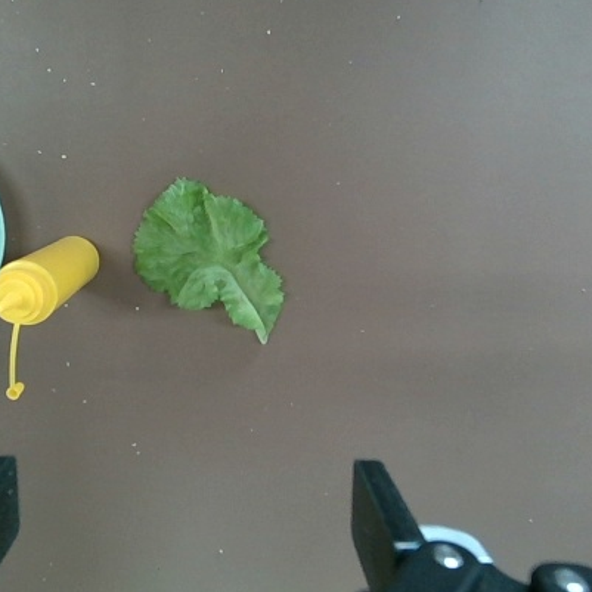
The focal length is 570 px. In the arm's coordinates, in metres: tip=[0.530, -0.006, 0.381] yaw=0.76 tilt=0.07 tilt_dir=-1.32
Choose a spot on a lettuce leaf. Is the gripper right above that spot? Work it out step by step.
Lettuce leaf: pixel (200, 241)
Going straight down, the gripper lands at: (225, 259)
Error right in the picture: about -0.024 m
Error up in the picture: about 0.017 m
Picture right, in the arm's axes = (cos(yaw), sin(yaw)) = (cos(0.76), sin(0.76)) = (0.725, 0.689)
Picture up, in the arm's axes = (-sin(yaw), cos(yaw)) = (-0.689, 0.725)
Move = error right * picture right + error up * picture up = -0.024 * (0.725, 0.689) + 0.017 * (-0.689, 0.725) = (-0.029, -0.004) m
New position = tip + move = (0.530, -0.006) + (-0.029, -0.004) = (0.501, -0.010) m
Length of the move = sqrt((-0.029)^2 + (-0.004)^2) = 0.029 m
Lined up (within 0.02 m)? 0.029 >= 0.02, so no
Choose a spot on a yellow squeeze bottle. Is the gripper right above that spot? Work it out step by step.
Yellow squeeze bottle: pixel (36, 284)
Going straight down, the gripper lands at: (225, 259)
Error right in the picture: about -0.128 m
Error up in the picture: about 0.006 m (measured parallel to the ground, though from here the point appears below the landing spot)
Picture right, in the arm's axes = (cos(yaw), sin(yaw)) = (cos(0.76), sin(0.76)) = (0.725, 0.689)
Picture up, in the arm's axes = (-sin(yaw), cos(yaw)) = (-0.689, 0.725)
Move = error right * picture right + error up * picture up = -0.128 * (0.725, 0.689) + 0.006 * (-0.689, 0.725) = (-0.097, -0.084) m
New position = tip + move = (0.530, -0.006) + (-0.097, -0.084) = (0.433, -0.090) m
Length of the move = sqrt((-0.097)^2 + (-0.084)^2) = 0.128 m
Lined up (within 0.02 m)? 0.128 >= 0.02, so no
